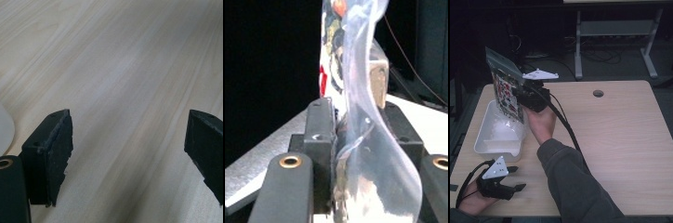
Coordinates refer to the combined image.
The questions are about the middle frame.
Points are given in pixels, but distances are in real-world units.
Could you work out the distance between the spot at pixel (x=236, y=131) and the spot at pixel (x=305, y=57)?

about 399 mm

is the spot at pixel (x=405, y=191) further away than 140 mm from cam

no

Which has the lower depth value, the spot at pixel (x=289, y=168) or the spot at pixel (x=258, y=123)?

the spot at pixel (x=289, y=168)

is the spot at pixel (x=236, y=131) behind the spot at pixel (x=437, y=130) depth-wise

yes

